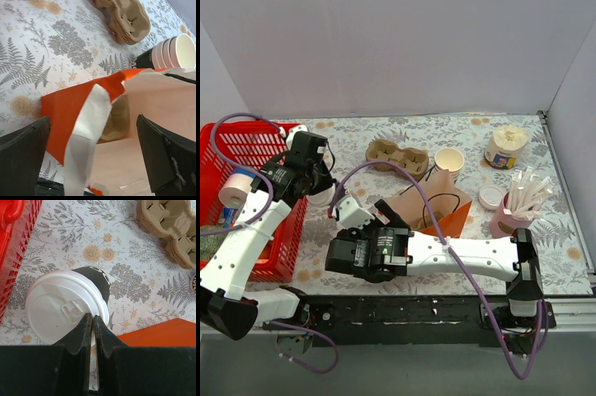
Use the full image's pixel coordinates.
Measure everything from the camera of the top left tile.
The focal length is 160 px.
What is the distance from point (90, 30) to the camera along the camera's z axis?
0.421 metres

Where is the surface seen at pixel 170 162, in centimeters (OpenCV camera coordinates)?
(3.9, 3.5, 8.6)

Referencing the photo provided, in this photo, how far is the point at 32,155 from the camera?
107 mm

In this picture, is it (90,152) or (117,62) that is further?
(117,62)

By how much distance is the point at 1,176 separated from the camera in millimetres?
72

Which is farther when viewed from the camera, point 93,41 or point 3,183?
point 93,41

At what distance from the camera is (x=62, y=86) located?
36.9 cm

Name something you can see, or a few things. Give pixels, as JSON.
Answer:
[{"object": "orange paper bag", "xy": [62, 110]}]

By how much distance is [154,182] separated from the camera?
0.109 meters

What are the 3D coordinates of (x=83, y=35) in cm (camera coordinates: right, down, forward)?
(-3.8, -16.0, 40.8)

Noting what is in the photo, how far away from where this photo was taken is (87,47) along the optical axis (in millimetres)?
413

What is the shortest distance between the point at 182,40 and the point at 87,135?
0.355 meters

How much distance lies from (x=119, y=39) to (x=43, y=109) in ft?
0.919

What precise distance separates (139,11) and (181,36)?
0.141 metres

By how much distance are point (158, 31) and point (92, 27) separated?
0.277m

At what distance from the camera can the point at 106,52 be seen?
0.444 metres

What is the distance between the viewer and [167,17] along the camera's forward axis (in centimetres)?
60.9
